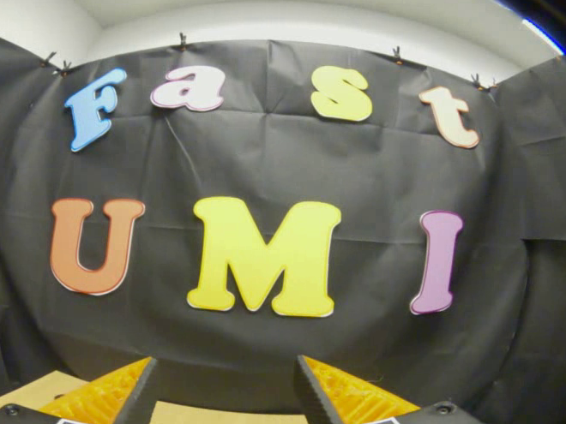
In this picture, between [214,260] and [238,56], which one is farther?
[238,56]

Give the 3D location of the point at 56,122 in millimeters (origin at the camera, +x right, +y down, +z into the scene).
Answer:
(-653, -354, 585)

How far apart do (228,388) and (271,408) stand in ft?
0.467

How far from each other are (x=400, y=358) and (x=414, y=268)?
285mm

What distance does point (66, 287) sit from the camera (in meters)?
0.527

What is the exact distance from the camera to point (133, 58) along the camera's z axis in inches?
28.23

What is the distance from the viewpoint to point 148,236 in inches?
24.29

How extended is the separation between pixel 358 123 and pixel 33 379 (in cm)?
132.2

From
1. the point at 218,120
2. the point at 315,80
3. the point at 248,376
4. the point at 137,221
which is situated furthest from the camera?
the point at 315,80

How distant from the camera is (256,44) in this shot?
832 millimetres

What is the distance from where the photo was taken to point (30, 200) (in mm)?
520

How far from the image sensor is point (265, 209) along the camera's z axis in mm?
661

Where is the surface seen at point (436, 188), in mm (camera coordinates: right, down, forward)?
(461, -93, 726)

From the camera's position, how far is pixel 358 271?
64.0 centimetres

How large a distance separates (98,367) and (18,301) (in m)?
0.320

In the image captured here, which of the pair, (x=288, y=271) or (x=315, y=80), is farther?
(x=315, y=80)

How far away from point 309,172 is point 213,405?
29.40 inches

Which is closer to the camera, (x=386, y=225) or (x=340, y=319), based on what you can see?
(x=340, y=319)

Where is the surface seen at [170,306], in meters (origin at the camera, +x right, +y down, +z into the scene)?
(-0.262, 0.251, 0.574)

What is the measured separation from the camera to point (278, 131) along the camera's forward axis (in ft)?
2.409

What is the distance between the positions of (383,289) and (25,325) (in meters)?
0.984

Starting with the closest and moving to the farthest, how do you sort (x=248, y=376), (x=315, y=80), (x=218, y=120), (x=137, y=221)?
(x=248, y=376) < (x=137, y=221) < (x=218, y=120) < (x=315, y=80)

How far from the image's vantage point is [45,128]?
22.28 inches
